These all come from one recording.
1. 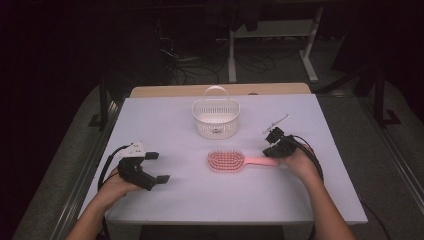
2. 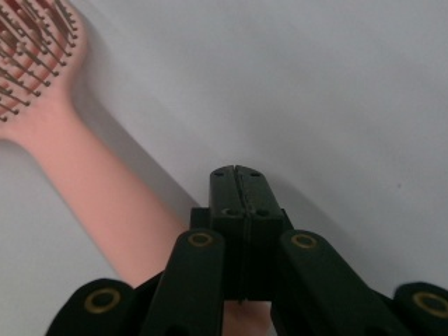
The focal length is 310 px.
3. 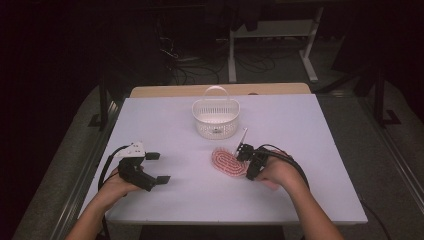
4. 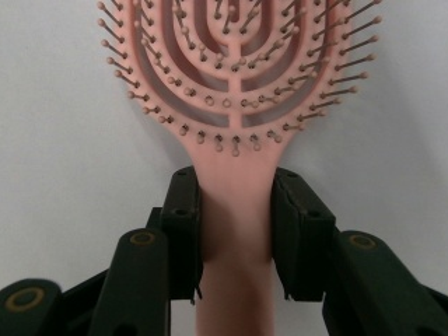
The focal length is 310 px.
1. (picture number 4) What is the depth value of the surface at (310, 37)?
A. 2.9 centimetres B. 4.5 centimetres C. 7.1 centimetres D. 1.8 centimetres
C
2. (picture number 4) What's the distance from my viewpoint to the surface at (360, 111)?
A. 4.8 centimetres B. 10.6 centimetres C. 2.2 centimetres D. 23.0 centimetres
B
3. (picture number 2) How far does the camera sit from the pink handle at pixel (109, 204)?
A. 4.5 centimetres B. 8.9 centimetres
B
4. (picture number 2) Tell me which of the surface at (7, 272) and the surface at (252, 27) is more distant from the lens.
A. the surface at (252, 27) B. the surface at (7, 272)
A
